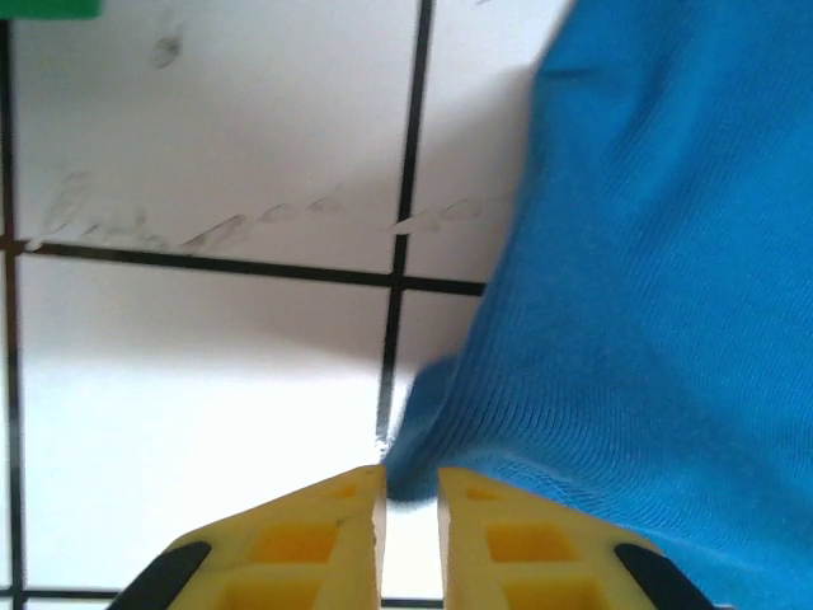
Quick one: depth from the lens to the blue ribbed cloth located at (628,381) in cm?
Depth: 12.5 centimetres.
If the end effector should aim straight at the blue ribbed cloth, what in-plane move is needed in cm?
Adjust 5.4 centimetres right and 0.0 centimetres up.
